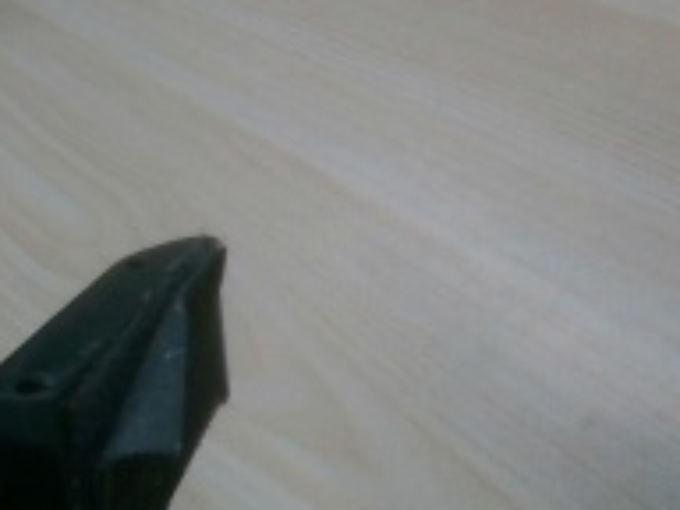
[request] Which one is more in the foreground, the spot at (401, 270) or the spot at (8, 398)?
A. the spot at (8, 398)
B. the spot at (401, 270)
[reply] A.
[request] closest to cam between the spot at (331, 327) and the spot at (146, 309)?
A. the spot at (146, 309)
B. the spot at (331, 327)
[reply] A.
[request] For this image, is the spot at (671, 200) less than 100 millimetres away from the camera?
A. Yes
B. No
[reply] B.
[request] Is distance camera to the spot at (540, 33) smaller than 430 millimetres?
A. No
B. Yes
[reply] B.
